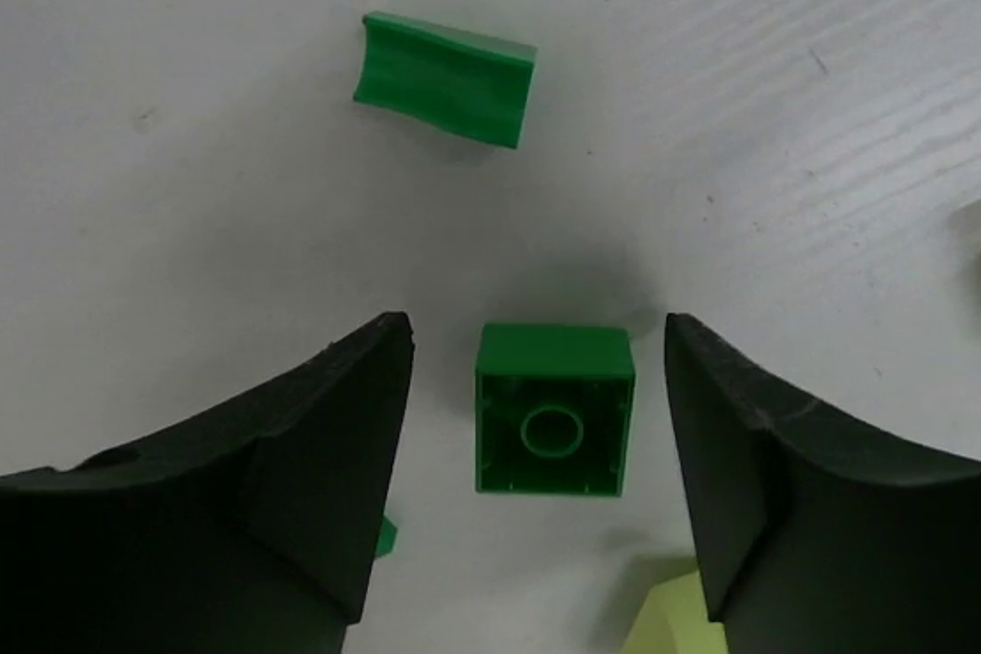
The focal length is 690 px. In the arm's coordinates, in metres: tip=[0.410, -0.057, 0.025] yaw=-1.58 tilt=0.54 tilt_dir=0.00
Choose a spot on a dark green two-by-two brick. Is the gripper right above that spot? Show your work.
Dark green two-by-two brick: pixel (552, 382)
Spot straight below the gripper: (532, 327)
Offset right in the picture ≈ 0.004 m
Offset up in the picture ≈ -0.008 m
Picture right, in the arm's axes = (cos(yaw), sin(yaw)) = (cos(-1.58), sin(-1.58)) = (-0.009, -1.000)
Picture up, in the arm's axes = (-sin(yaw), cos(yaw)) = (1.000, -0.009)
Move = offset right × picture right + offset up × picture up = 0.004 × (-0.009, -1.000) + (-0.008) × (1.000, -0.009) = (-0.008, -0.004) m
New position = tip + move = (0.410, -0.057) + (-0.008, -0.004) = (0.402, -0.061) m
Length of the move = √((-0.008)² + (-0.004)²) = 0.009 m
Lined up (within 0.02 m)? 0.009 < 0.02, so yes
